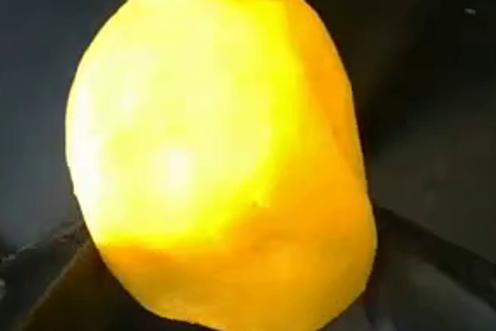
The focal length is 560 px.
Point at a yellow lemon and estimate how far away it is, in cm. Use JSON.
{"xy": [218, 132], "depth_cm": 7.3}
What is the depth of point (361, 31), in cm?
10.4
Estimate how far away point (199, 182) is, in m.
0.074
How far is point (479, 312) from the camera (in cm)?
6.7
